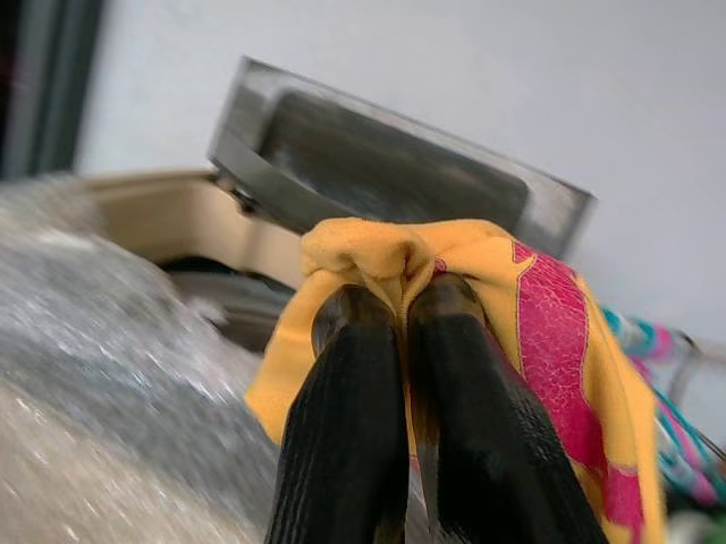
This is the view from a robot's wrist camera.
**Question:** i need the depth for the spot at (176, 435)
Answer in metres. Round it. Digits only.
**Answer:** 0.21

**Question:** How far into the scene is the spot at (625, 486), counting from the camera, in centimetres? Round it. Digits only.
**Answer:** 8

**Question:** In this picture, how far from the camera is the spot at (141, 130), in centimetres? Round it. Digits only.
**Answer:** 82

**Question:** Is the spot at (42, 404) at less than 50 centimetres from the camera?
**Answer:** yes

